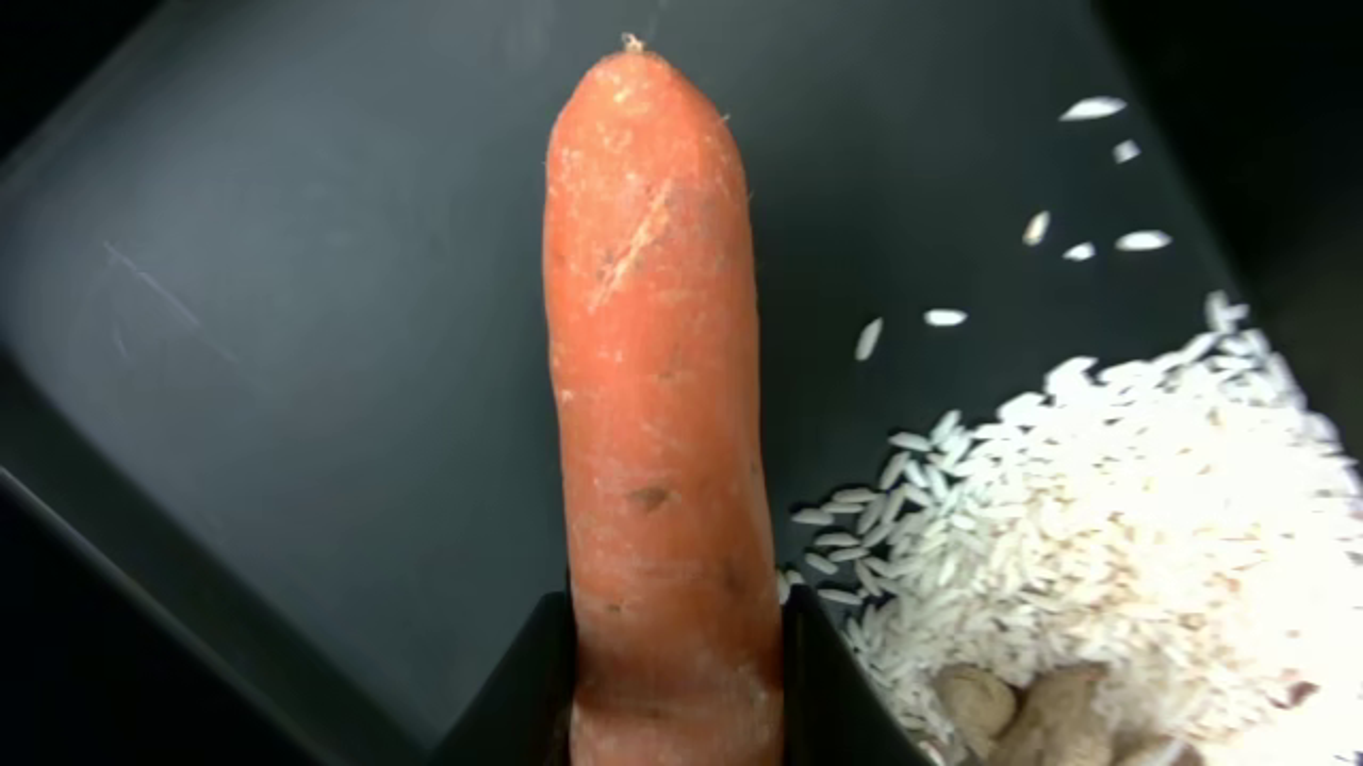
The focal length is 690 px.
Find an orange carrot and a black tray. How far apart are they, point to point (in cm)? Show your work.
Orange carrot: pixel (650, 290), depth ≈ 7.4 cm
Black tray: pixel (277, 405), depth ≈ 10.2 cm
Difference across the image ≈ 5.9 cm
Depth difference = 10.2 − 7.4 = 2.8 cm
Straight-line distance = √(difference across the image² + depth difference²) = √(5.9² + 2.8²) = 6.5 cm
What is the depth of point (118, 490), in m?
0.106
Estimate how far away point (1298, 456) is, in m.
0.103
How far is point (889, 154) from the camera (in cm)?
9.3
